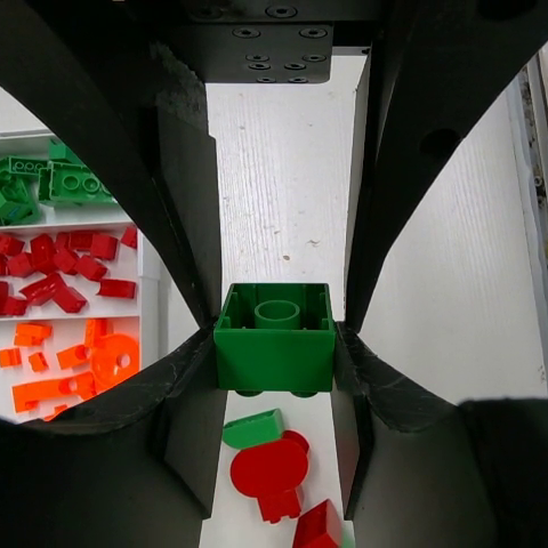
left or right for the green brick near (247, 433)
left

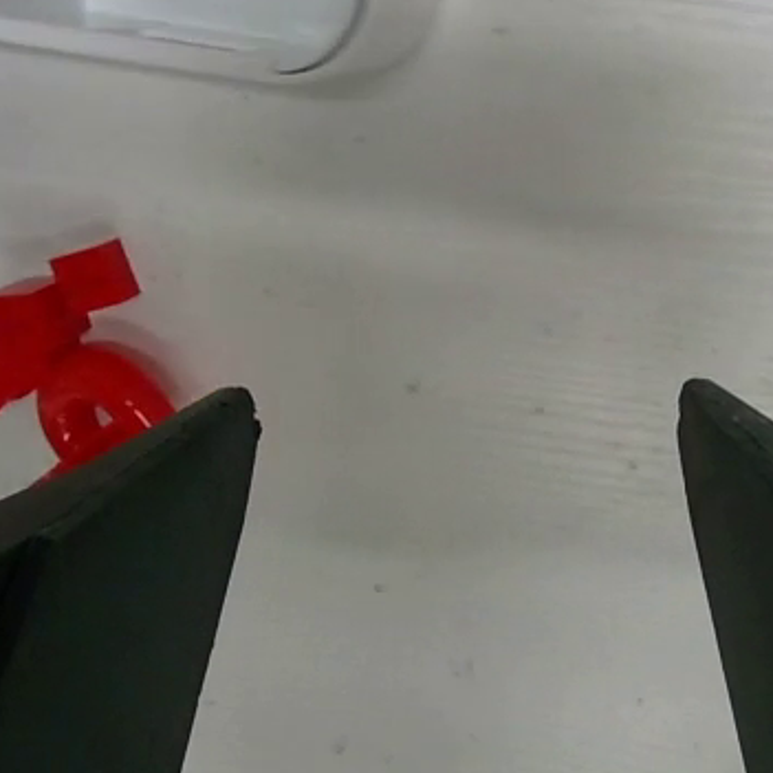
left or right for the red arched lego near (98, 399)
left

